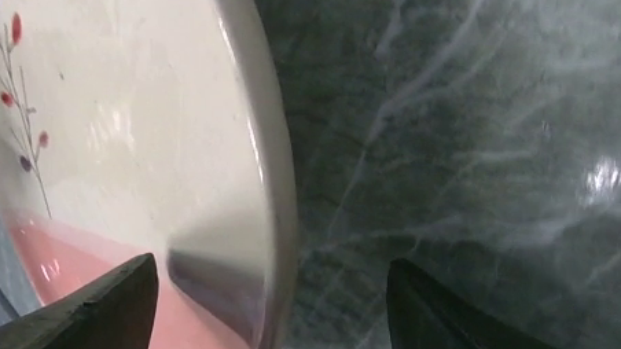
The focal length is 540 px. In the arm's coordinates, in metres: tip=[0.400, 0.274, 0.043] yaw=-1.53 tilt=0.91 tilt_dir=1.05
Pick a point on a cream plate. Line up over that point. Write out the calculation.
Cream plate: at (114, 80)
Where the gripper would land: (268, 268)
Offset right in the picture: about -0.041 m
Offset up in the picture: about 0.049 m
Picture right, in the arm's axes = (cos(yaw), sin(yaw)) = (cos(-1.53), sin(-1.53)) = (0.041, -0.999)
Picture up, in the arm's axes = (-sin(yaw), cos(yaw)) = (0.999, 0.041)
Move = offset right * picture right + offset up * picture up = -0.041 * (0.041, -0.999) + 0.049 * (0.999, 0.041) = (0.047, 0.043) m
New position = tip + move = (0.400, 0.274) + (0.047, 0.043) = (0.447, 0.317) m
Distance to move = sqrt(0.047^2 + 0.043^2) = 0.064 m
Lined up before the move (within 0.02 m)? 0.064 >= 0.02, so no
